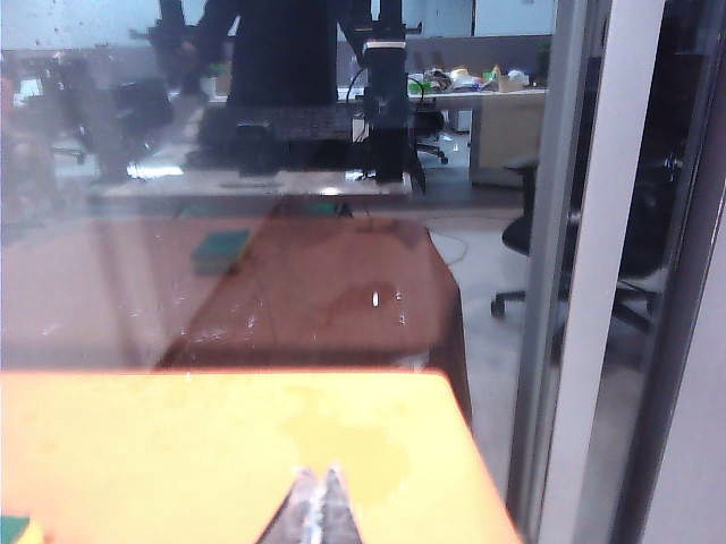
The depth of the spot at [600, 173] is 397 millimetres.
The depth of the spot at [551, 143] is 499 millimetres.
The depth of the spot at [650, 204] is 450 millimetres.
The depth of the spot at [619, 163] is 393 millimetres.
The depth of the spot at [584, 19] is 463 millimetres.
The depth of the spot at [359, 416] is 453 millimetres.
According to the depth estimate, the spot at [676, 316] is 486 millimetres from the camera.
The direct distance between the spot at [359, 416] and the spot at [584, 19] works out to 406 millimetres.
